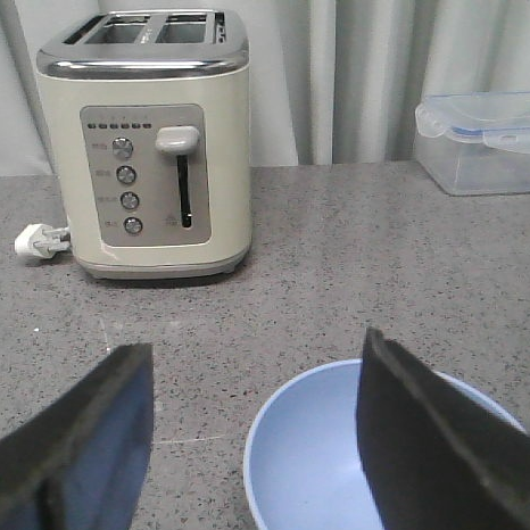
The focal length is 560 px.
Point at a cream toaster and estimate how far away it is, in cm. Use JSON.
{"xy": [145, 88], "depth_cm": 36.8}
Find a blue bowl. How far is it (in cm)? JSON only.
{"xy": [306, 489], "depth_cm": 28.8}
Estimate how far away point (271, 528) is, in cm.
25.3
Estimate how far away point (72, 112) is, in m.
0.378
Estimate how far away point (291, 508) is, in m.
0.277
